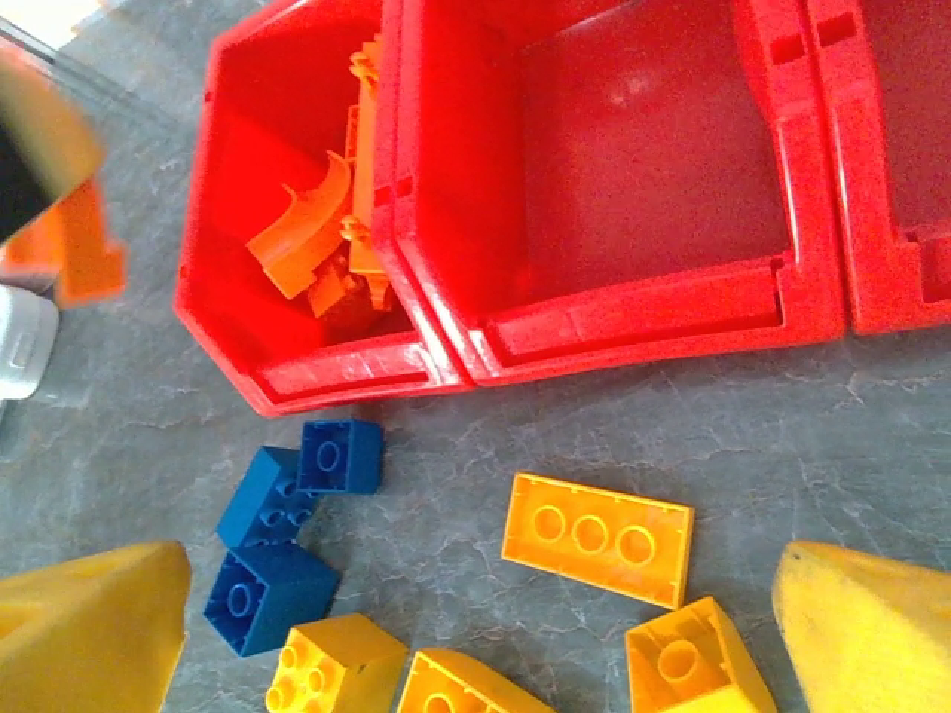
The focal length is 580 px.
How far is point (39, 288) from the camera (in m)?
0.499
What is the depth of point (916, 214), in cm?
17.9
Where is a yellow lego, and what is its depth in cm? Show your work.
Position in the image: (342, 664)
Edge pixels: (280, 663), (403, 663)
Apparent size = 403 - 280 = 123 px
Actual size ≈ 4.8 cm
Depth = focal length · actual size / apparent size = 580 · 4.8 / 123 = 22.6 cm
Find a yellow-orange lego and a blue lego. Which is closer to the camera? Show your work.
Yellow-orange lego: at (621, 542), depth ≈ 19.4 cm
Blue lego: at (275, 587), depth ≈ 23.4 cm
Depths: 19.4 < 23.4
Closer to the camera: yellow-orange lego
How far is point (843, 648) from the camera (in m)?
0.077
